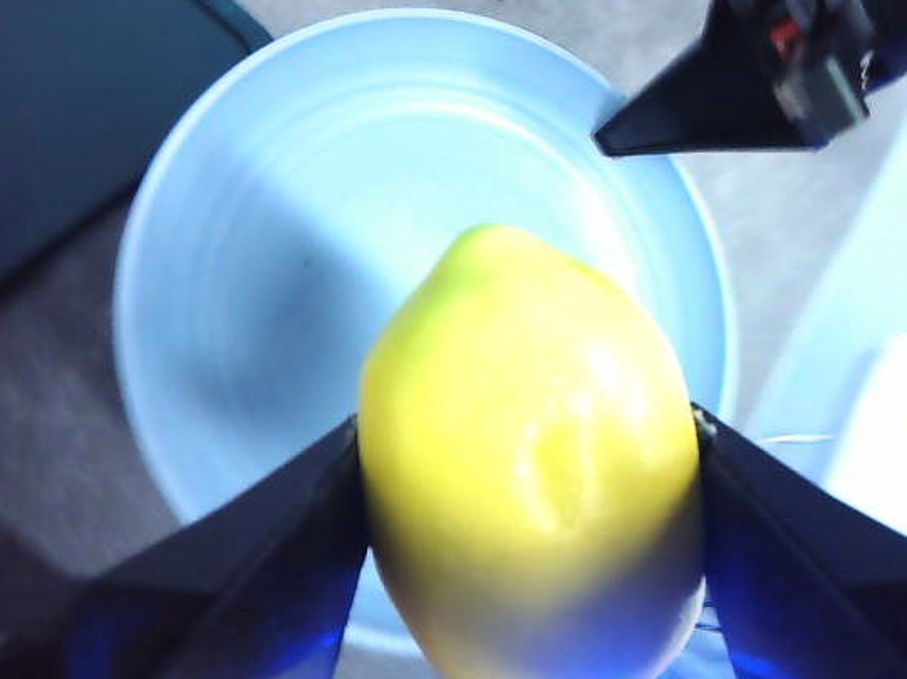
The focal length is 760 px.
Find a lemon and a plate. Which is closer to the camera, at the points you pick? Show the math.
Lemon: pixel (527, 436), depth ≈ 10.1 cm
Plate: pixel (314, 183), depth ≈ 27.4 cm
Compare the depths: 10.1 < 27.4
Closer to the camera: lemon
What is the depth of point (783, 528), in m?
0.093
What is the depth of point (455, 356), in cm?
10.8
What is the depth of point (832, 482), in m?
0.379
